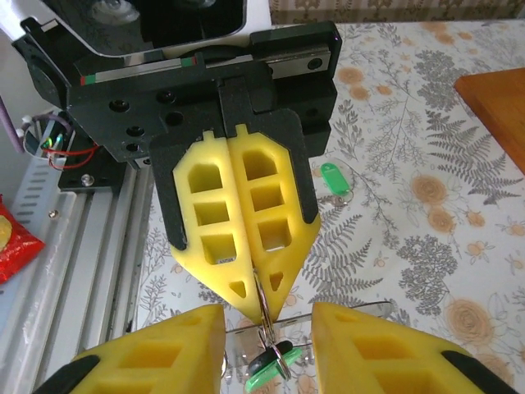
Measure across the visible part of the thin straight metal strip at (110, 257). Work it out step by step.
Real size ≈ 2.1 cm
Edge pixels: (100, 255), (120, 259)
Size in pixels = √((120 − 100)² + (259 − 255)²) = 20 px
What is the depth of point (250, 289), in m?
0.10
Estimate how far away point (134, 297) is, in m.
0.31
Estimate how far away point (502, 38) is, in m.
0.54
